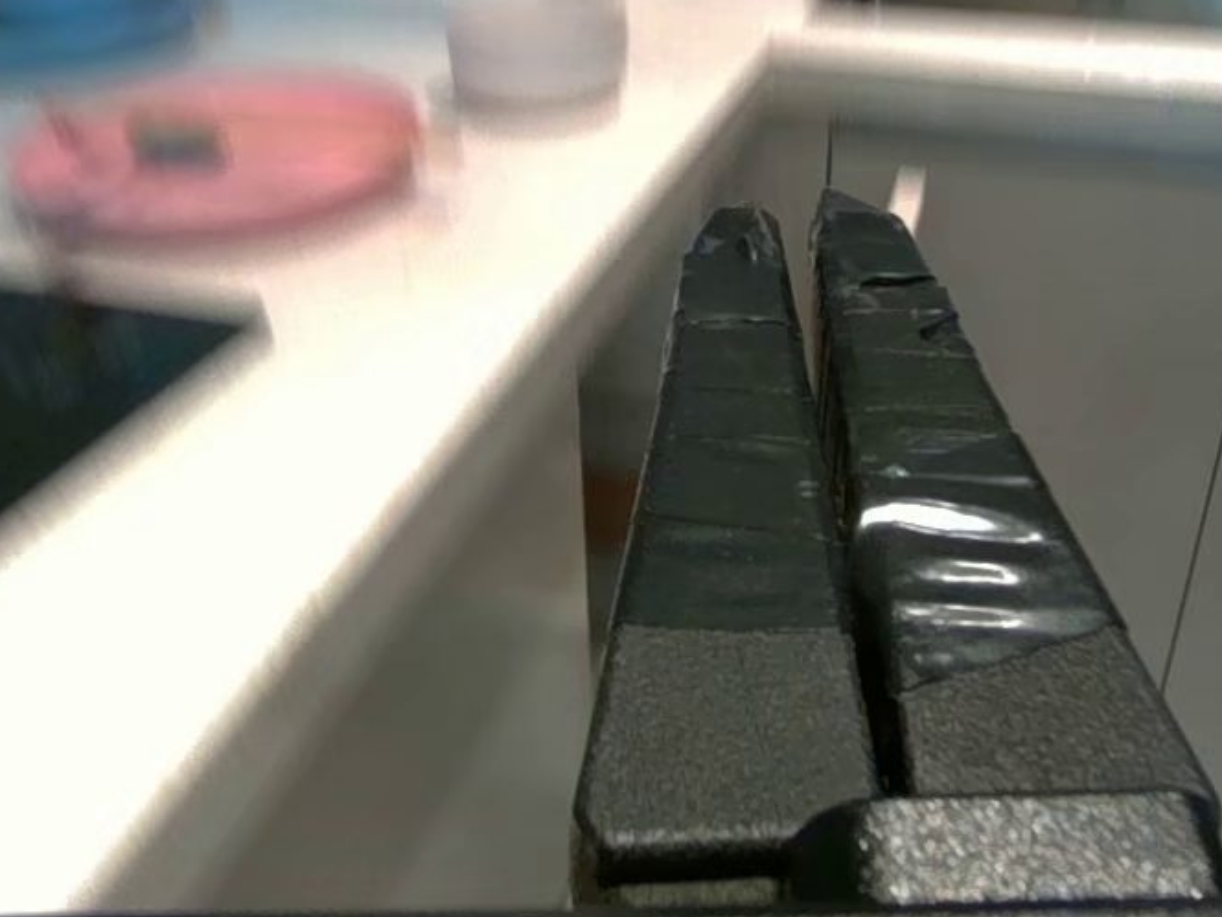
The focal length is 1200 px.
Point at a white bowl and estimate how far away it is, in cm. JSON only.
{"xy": [532, 41], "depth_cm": 69.2}
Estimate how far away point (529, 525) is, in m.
0.551
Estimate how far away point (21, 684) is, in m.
0.304
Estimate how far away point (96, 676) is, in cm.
30.7
